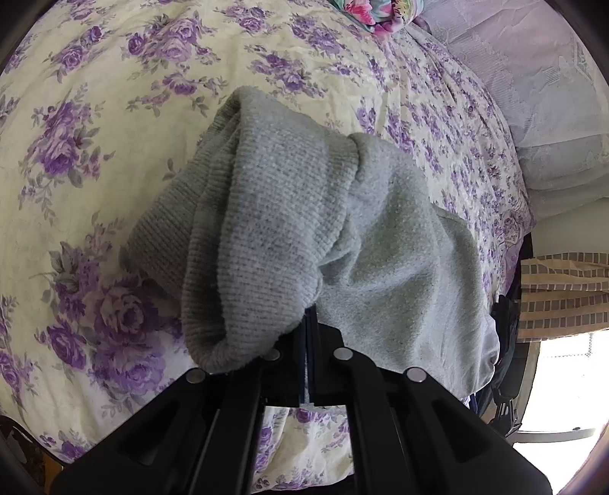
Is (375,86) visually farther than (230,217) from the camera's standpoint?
Yes

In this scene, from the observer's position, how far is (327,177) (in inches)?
3.31

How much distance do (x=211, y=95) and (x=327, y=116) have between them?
8.6cm

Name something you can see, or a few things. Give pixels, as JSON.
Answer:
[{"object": "colourful pillow", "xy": [377, 11]}, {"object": "floral bedsheet", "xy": [95, 114]}, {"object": "checked cloth", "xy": [563, 297]}, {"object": "lavender quilt", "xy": [533, 95]}]

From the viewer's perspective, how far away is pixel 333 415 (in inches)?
5.91

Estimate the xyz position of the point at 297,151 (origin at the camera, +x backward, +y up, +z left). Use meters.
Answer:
(-0.078, 0.035, 0.001)

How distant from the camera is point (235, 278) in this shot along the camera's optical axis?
7.0cm

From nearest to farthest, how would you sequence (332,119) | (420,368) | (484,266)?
(420,368)
(332,119)
(484,266)

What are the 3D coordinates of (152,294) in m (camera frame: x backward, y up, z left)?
(-0.081, -0.018, 0.060)

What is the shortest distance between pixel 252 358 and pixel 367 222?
0.281ft

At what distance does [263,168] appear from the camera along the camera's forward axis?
0.233 ft

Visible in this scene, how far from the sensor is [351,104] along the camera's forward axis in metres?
0.174

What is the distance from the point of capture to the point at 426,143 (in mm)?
292

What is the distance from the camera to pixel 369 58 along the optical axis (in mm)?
207

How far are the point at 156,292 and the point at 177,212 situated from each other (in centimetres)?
3.6

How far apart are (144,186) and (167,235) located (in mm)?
34

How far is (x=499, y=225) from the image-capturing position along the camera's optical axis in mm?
630

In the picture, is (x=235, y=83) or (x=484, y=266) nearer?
(x=235, y=83)
